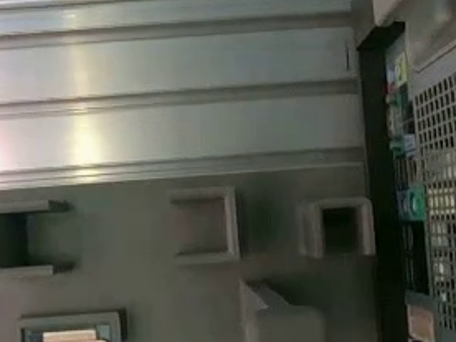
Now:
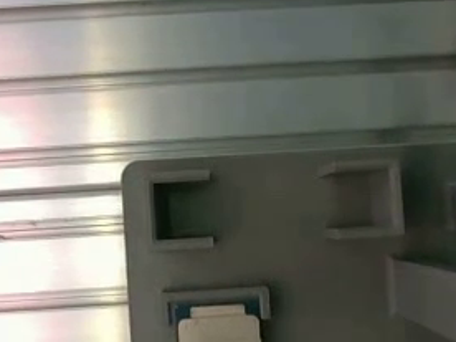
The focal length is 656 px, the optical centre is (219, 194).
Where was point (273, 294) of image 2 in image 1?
[125, 320]
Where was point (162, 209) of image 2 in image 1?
[16, 237]
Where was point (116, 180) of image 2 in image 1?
out of view
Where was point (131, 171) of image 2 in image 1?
out of view
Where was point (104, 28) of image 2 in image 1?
out of view
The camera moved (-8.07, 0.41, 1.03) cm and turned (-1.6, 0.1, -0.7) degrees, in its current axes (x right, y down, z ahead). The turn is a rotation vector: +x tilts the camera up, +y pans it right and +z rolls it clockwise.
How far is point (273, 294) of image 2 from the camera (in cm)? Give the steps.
In image 1: (125, 320)
Lens distortion: small
Corrected for the turn = (125, 320) rotated by (1.6, -0.1, 0.7) degrees = (123, 300)
Parallax in x = 123 - 273 = -150 px
Pixels from centre = 123 - 219 = -96 px
Depth = (focal length · move right - pixels from centre · move ahead) / parallax = (656 · (-8.07) - (-96) · 1.03) / (-150) = (-5293.92 - (-98.88)) / (-150) = -5195.04 / (-150) = 34.6 cm
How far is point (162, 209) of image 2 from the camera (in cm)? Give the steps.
In image 1: (16, 237)
Lens distortion: small
Corrected for the turn = (16, 237) rotated by (1.6, -0.1, 0.7) degrees = (15, 216)
Parallax in x = 15 - 162 = -147 px
Pixels from centre = 15 - 219 = -204 px
Depth = (focal length · move right - pixels from centre · move ahead) / parallax = (656 · (-8.07) - (-204) · 1.03) / (-147) = (-5293.92 - (-210.12)) / (-147) = -5083.8 / (-147) = 34.6 cm
